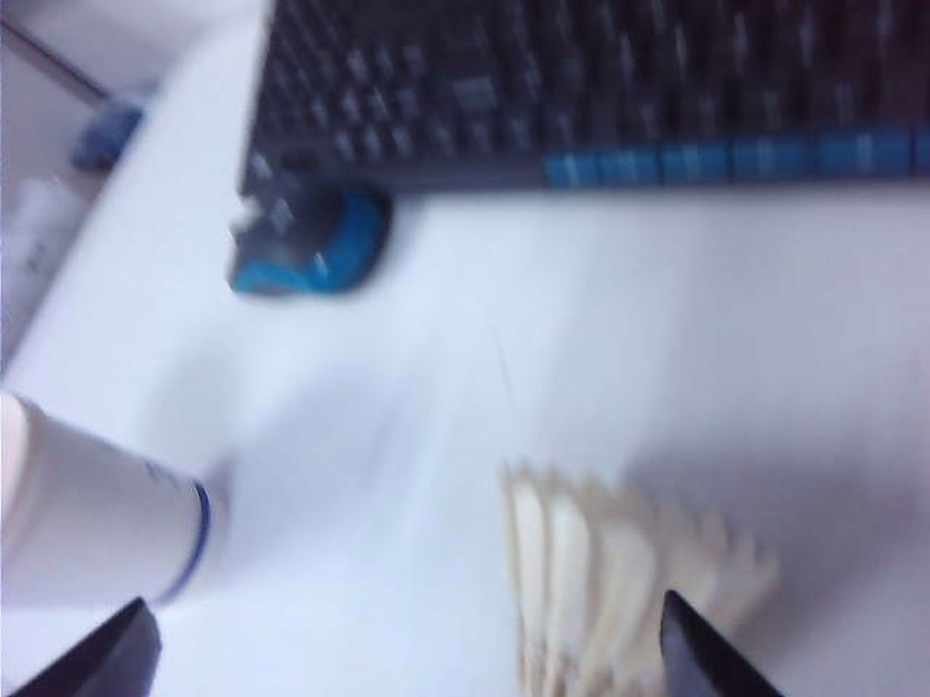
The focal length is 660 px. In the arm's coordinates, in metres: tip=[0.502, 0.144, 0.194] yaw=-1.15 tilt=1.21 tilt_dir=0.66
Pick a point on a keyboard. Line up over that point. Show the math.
Keyboard: pixel (393, 95)
Going straight down, the gripper lands at: (607, 673)
Gap right in the image ≈ -0.078 m
Gap up in the image ≈ 0.246 m
Image right, in the arm's axes = (cos(yaw), sin(yaw)) = (cos(-1.15), sin(-1.15)) = (0.408, -0.913)
Image up, in the arm's axes = (-sin(yaw), cos(yaw)) = (0.913, 0.408)
Move = gap right * image right + gap up * image up = -0.078 * (0.408, -0.913) + 0.246 * (0.913, 0.408) = (0.193, 0.172) m
Target = tip + move = (0.502, 0.144) + (0.193, 0.172) = (0.695, 0.316) m
Length of the move = sqrt(0.193^2 + 0.172^2) = 0.259 m
Lined up to begin with (within 0.02 m)? 0.259 >= 0.02, so no
